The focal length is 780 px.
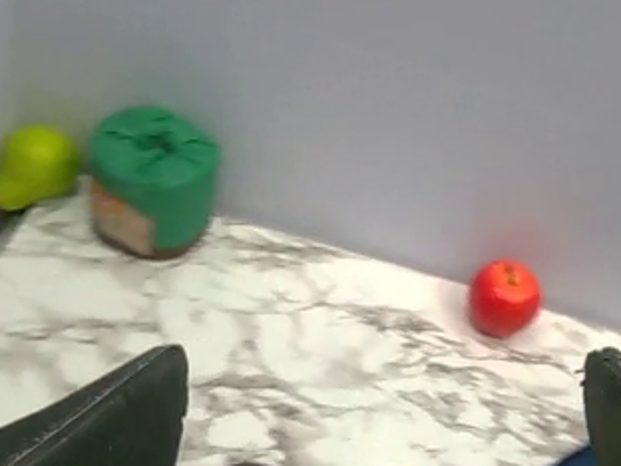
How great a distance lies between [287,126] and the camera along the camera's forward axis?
78.9cm

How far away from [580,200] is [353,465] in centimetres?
34.8

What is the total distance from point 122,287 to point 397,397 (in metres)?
0.29

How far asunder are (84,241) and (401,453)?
0.38 meters

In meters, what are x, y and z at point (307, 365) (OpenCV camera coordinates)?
(-0.002, 0.128, 0.758)

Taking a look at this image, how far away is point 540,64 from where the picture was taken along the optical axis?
0.69 meters

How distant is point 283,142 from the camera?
803 mm

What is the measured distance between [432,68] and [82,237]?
1.269 ft

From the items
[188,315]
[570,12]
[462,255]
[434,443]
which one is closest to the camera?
[570,12]

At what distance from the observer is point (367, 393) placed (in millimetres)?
747

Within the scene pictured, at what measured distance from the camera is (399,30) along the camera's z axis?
69.5 centimetres

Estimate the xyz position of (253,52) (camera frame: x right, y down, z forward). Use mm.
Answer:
(-50, -166, 742)

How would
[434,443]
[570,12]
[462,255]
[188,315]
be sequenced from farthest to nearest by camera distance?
[462,255], [188,315], [434,443], [570,12]

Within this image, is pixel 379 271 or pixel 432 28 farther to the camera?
pixel 379 271

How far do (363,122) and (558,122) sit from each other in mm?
188

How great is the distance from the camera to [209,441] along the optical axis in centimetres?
68.3

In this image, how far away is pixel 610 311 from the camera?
864 mm

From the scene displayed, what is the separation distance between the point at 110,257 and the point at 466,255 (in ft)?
1.22

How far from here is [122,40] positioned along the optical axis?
764mm

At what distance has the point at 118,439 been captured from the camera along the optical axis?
12.1 centimetres

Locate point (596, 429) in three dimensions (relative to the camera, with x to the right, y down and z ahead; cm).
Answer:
(5.2, 3.6, 13.6)

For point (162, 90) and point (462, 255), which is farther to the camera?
point (462, 255)

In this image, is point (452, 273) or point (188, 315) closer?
point (188, 315)
